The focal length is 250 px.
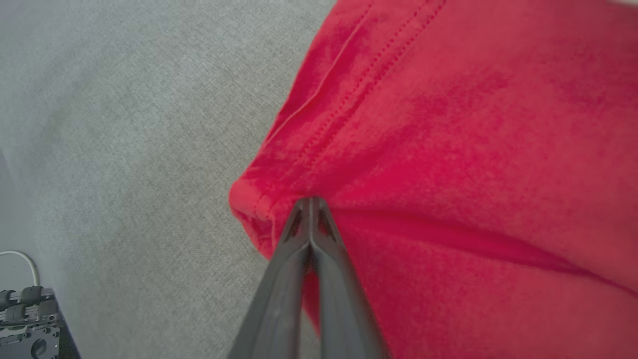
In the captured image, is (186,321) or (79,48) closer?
(186,321)

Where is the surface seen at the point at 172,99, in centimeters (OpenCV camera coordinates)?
(-9.7, -6.5, 16.0)

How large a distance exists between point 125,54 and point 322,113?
0.633 feet

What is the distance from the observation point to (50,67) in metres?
0.22

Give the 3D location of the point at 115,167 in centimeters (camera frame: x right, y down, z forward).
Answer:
(-13.1, -2.0, 15.5)

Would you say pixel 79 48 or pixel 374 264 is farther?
pixel 79 48

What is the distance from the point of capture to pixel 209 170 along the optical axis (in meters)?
0.14

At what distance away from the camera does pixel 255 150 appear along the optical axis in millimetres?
136

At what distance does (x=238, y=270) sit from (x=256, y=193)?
4.1 cm

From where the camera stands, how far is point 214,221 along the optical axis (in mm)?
129

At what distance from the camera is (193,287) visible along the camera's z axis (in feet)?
0.40

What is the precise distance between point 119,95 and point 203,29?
0.258 ft

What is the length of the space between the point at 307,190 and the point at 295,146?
20mm

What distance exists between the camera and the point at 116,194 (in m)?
0.15

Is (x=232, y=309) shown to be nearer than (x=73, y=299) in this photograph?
Yes

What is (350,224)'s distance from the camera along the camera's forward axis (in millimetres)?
110

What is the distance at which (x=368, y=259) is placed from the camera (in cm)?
10.7

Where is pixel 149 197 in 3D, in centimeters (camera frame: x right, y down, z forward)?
(-9.9, -0.1, 14.2)

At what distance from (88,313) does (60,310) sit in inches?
1.00

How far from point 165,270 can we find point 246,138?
0.08 metres

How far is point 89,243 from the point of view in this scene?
5.67 inches

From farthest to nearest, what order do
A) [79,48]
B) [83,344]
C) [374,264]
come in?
[79,48]
[83,344]
[374,264]

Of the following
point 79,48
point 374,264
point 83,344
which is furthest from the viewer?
point 79,48
